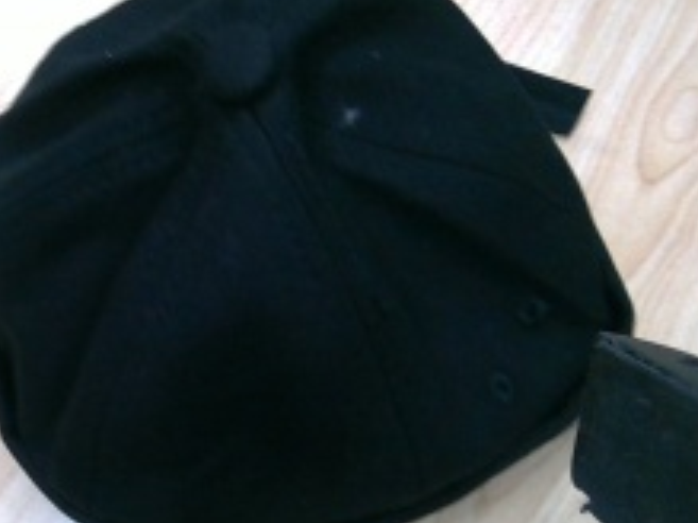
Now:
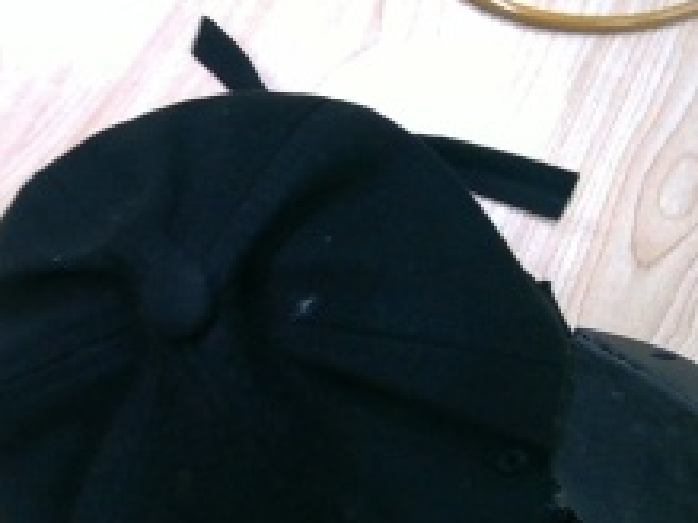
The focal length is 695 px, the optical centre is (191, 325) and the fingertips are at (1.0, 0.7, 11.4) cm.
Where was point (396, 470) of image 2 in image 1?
[425, 294]
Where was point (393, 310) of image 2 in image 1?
[433, 133]
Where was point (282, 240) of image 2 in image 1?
[332, 50]
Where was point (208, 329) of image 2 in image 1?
[267, 94]
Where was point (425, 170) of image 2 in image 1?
[461, 19]
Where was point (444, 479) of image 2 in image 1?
[470, 311]
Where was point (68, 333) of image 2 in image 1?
[112, 133]
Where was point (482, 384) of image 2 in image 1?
[512, 215]
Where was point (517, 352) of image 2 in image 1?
[546, 192]
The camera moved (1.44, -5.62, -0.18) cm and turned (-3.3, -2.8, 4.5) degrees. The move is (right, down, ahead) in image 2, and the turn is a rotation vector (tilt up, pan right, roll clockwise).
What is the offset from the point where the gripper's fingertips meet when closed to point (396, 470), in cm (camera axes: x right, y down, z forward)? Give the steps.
In image 1: (425, 294)
Lens distortion: small
With the camera's turn undone = (425, 294) rotated by (3.3, 2.8, -4.5) degrees = (460, 233)
Parallax in y = 233 − 470 = -237 px
Pixels from centre = 233 − 325 = -92 px
Depth = (focal length × move down − pixels from centre × move ahead) / parallax = (695 × (-5.62) − (-92) × (-0.18)) / (-237) = (-3905.9 − 16.56) / (-237) = -3922.46 / (-237) = 16.6 cm
Right of the camera = (x − centre x) × depth / focal length = (396 − 191) × 16.6 / 695 = 4.9 cm
Down from the camera = (y − centre y) × depth / focal length = (470 − 325) × 16.6 / 695 = 3.5 cm
Offset = (right, down, depth) − fingertips = (4.9, 3.5, 16.6) − (1.0, 0.7, 11.4) = (3.9, 2.8, 5.2) cm
Between the fingers? no
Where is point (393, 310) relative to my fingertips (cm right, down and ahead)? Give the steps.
In image 1: (433, 133)
Lens distortion: small
With the camera's turn undone = (433, 133) rotated by (3.3, 2.8, -4.5) degrees = (459, 65)
Parallax in y = 65 − 310 = -245 px
Pixels from centre = 65 − 325 = -260 px
Depth = (focal length × move down − pixels from centre × move ahead) / parallax = (695 × (-5.62) − (-260) × (-0.18)) / (-245) = (-3905.9 − 46.8) / (-245) = -3952.7 / (-245) = 16.1 cm
Right of the camera = (x − centre x) × depth / focal length = (393 − 191) × 16.1 / 695 = 4.7 cm
Down from the camera = (y − centre y) × depth / focal length = (310 − 325) × 16.1 / 695 = -0.3 cm
Offset = (right, down, depth) − fingertips = (4.7, -0.3, 16.1) − (1.0, 0.7, 11.4) = (3.7, -1.0, 4.7) cm
Between the fingers? no
